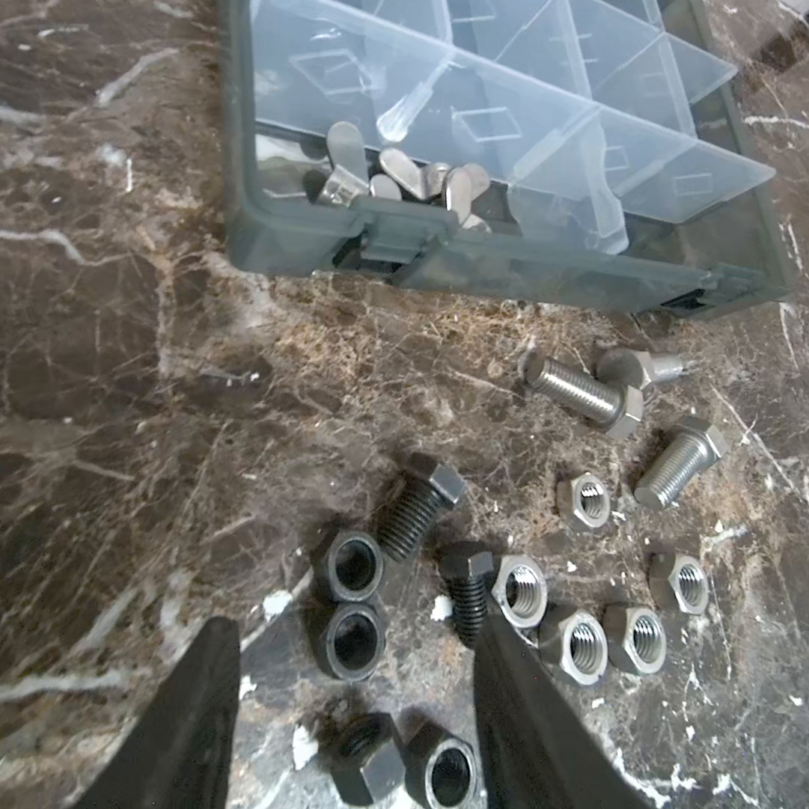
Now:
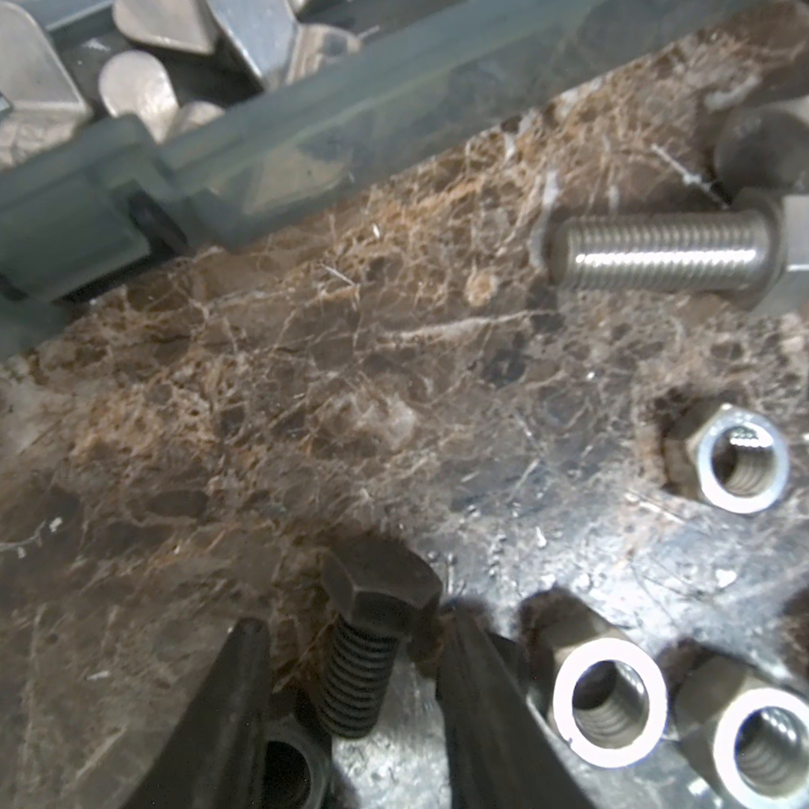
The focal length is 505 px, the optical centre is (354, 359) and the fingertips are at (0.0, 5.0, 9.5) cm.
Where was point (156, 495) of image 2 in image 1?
[314, 389]
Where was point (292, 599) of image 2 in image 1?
[370, 482]
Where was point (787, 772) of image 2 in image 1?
[591, 664]
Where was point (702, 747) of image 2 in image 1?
[555, 638]
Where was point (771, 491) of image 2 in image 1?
[601, 519]
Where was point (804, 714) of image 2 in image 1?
[602, 631]
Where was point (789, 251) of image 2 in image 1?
[627, 408]
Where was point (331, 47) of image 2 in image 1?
[480, 229]
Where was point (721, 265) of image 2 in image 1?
[599, 406]
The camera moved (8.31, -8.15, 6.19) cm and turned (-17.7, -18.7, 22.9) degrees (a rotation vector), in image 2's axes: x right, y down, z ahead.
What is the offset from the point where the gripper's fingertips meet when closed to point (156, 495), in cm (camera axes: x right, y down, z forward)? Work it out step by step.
Same point in image 1: (314, 389)
Lens distortion: small
Without the rotation = (314, 389) rotated by (17.7, 18.7, -22.9) degrees = (463, 211)
Disparity in x = 463 - 156 = 307 px
Pixels from centre = 463 - 354 = 109 px
Depth = (focal length × move right - pixels from centre × move ahead) / disparity = (505 × 8.31 - 109 × 6.19) / 307 = (4196.55 - 674.71) / 307 = 3521.84 / 307 = 11.5 cm
Right of the camera ≈ -4.5 cm
Down from the camera ≈ 2.9 cm
Offset = (right, down, depth) - fingertips = (-4.5, 2.9, 11.5) - (0.0, 5.0, 9.5) = (-4.5, -2.1, 2.0) cm
Between the fingers? no
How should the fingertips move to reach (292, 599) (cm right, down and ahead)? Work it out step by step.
Same point in image 1: (370, 482)
Lens distortion: small
Without the rotation = (370, 482) rotated by (17.7, 18.7, -22.9) degrees = (556, 278)
Disparity in y = 278 - 599 = -321 px
Pixels from centre = 278 - 359 = -81 px
Depth = (focal length × move down - pixels from centre × move ahead) / disparity = (505 × (-8.15) - (-81) × 6.19) / (-321) = (-4115.75 - (-501.39)) / (-321) = -3614.36 / (-321) = 11.3 cm
Right of the camera ≈ -1.4 cm
Down from the camera ≈ 5.0 cm
Offset = (right, down, depth) - fingertips = (-1.4, 5.0, 11.3) - (0.0, 5.0, 9.5) = (-1.4, 0.0, 1.8) cm
Between the fingers? no
